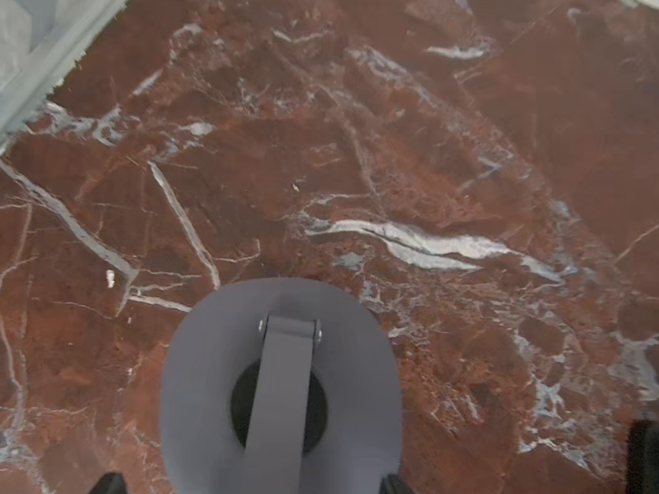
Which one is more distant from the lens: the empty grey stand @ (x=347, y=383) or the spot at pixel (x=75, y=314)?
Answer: spot at pixel (x=75, y=314)
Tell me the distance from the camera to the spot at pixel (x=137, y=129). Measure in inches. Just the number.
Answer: 8.7
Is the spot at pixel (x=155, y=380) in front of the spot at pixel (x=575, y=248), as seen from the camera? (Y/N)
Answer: Y
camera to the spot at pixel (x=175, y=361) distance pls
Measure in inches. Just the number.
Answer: 5.4
